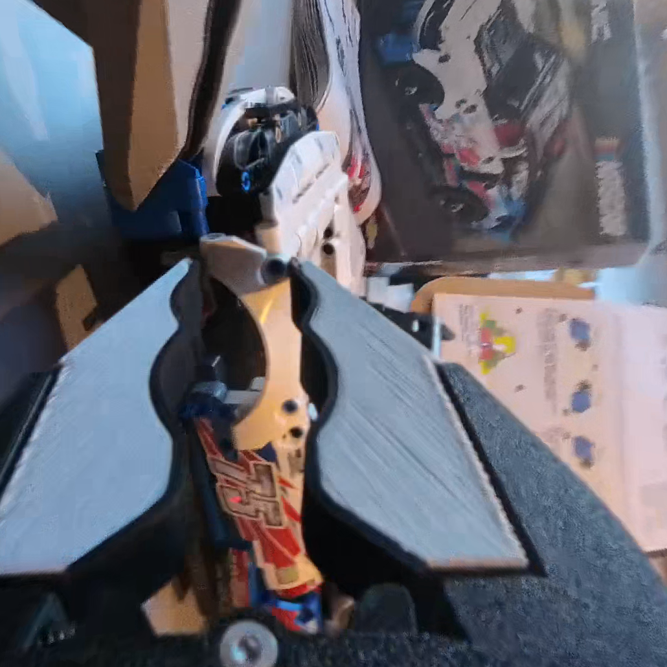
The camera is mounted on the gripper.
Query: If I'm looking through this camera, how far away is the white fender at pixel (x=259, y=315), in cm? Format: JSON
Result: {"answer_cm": 15.1}
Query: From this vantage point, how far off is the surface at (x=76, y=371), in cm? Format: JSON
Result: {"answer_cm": 8.8}
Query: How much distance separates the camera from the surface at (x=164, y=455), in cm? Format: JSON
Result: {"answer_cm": 7.5}
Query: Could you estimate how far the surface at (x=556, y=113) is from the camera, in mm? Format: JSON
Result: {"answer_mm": 537}
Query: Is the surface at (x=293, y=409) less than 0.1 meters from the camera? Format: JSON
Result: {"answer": false}
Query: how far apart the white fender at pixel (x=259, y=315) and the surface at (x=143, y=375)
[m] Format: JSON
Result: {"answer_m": 0.064}
